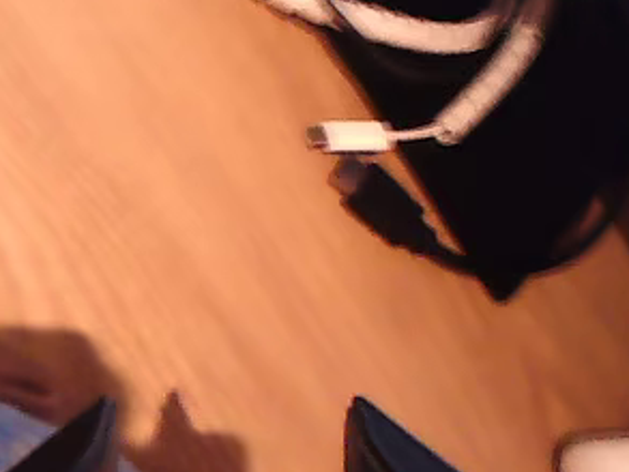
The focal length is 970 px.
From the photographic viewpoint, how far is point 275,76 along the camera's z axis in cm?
34.6

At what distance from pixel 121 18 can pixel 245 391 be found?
0.419ft

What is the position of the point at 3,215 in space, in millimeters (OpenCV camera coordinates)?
(-90, -6, 274)

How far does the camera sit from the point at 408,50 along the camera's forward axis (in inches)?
14.39

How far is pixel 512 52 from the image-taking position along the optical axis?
0.393 m

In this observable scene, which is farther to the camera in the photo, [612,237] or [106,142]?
[612,237]

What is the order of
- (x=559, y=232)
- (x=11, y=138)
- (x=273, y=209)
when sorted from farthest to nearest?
(x=559, y=232)
(x=273, y=209)
(x=11, y=138)

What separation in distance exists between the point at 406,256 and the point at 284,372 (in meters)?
0.073

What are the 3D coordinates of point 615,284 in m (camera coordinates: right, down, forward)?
(0.131, 0.021, 0.445)

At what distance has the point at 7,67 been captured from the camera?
282mm

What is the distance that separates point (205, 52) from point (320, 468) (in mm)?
146

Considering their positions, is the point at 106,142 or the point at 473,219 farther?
the point at 473,219

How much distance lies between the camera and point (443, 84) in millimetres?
378

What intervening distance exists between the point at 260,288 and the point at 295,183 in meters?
0.042

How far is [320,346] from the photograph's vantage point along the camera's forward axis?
338 millimetres

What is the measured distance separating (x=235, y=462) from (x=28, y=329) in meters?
0.081

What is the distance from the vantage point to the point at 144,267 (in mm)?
300

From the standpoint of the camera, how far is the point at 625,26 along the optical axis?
0.463 metres

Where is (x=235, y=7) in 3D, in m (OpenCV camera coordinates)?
(-0.028, -0.080, 0.339)

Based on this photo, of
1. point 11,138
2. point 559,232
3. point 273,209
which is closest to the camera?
point 11,138

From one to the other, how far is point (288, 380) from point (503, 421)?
103mm

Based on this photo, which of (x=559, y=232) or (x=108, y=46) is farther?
(x=559, y=232)

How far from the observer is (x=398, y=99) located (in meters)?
0.368
